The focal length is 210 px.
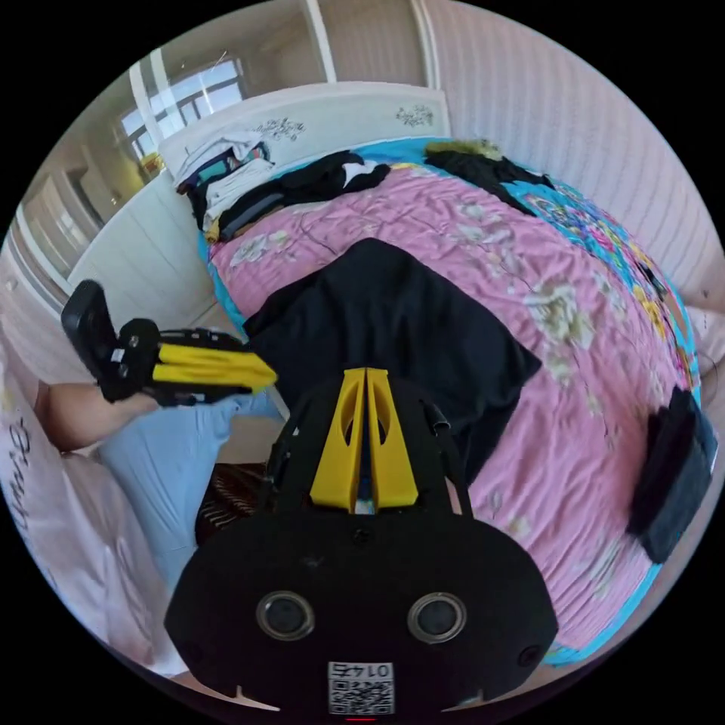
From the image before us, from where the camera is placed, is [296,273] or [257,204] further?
[257,204]

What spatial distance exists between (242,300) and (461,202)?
60.6cm

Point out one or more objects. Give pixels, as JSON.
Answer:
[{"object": "black long sleeve", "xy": [393, 325]}]

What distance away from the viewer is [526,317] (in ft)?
0.966

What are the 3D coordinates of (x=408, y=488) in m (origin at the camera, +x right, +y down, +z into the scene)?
(0.014, 0.037, 0.060)

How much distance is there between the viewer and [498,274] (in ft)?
1.094

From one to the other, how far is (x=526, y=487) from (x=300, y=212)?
2.411 feet

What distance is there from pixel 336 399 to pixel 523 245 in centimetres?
55.7

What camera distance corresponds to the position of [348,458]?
70mm

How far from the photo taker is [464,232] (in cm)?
38.3

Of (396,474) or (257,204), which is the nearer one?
(396,474)

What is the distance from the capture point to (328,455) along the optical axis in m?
0.071

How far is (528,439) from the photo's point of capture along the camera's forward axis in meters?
0.220

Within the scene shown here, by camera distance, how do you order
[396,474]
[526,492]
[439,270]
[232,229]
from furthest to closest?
[232,229], [439,270], [526,492], [396,474]

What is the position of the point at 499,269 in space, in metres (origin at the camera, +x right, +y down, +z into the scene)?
(0.266, -0.199, 0.338)

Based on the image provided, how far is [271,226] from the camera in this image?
451mm

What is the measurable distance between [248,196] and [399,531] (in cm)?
83.9

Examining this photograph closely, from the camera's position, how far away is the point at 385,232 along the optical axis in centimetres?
39.0
